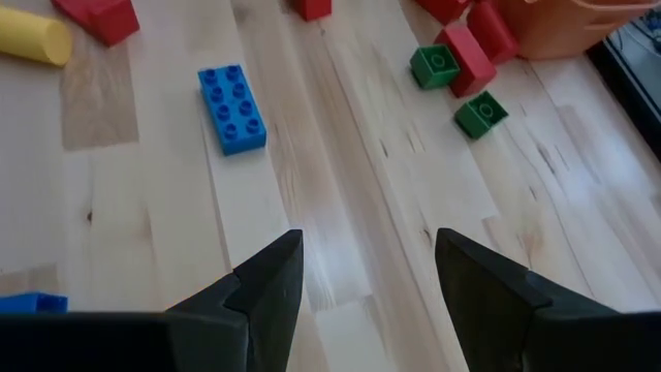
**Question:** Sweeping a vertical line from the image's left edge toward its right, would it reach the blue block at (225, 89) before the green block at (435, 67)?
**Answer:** yes

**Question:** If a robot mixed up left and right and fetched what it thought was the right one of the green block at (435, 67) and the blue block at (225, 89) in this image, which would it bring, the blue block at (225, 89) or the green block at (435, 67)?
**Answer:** the blue block

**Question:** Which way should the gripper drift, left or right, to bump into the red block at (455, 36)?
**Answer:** right

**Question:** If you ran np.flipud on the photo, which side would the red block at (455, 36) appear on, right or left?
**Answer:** right

